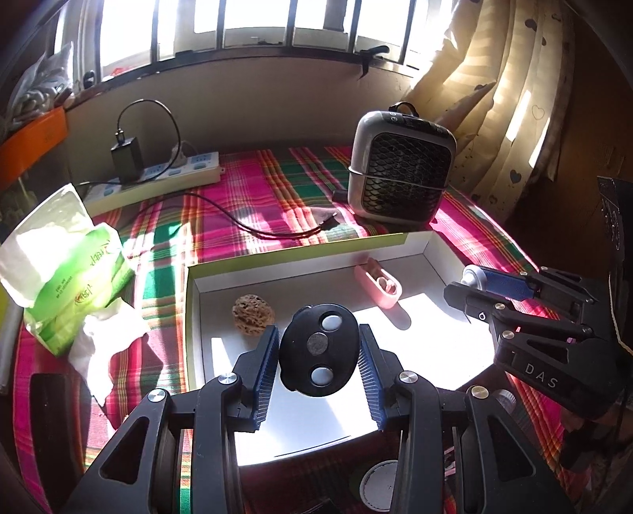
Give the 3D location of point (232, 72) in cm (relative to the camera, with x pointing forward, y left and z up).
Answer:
(34.2, 16.4, 38.5)

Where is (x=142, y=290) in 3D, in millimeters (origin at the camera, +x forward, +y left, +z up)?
(191, 167, -20)

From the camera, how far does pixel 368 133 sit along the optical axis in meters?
0.22

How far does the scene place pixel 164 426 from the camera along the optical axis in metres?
0.05

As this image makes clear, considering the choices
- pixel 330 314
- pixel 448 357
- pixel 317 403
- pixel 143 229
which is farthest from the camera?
pixel 143 229

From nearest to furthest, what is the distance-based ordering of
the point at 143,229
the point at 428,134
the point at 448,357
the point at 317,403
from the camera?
the point at 317,403, the point at 448,357, the point at 428,134, the point at 143,229

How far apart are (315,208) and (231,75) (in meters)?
0.35

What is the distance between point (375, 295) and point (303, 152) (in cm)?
35.2

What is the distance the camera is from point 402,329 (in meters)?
0.19

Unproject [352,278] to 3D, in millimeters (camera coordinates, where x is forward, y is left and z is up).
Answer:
(225, -34, -9)

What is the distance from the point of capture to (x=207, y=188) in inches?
12.61

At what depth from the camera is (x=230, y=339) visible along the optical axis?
0.565ft

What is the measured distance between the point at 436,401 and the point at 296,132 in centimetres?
54.7

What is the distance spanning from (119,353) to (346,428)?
19.0 cm

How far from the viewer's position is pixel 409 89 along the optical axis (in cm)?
39.8

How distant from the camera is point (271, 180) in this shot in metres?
0.35

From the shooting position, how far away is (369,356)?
0.09 meters

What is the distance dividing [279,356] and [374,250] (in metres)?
0.15

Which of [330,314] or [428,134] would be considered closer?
[330,314]

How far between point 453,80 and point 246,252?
0.62 meters

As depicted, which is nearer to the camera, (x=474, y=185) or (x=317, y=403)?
(x=317, y=403)

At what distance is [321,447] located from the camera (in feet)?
0.41

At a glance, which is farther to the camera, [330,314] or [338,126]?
[338,126]
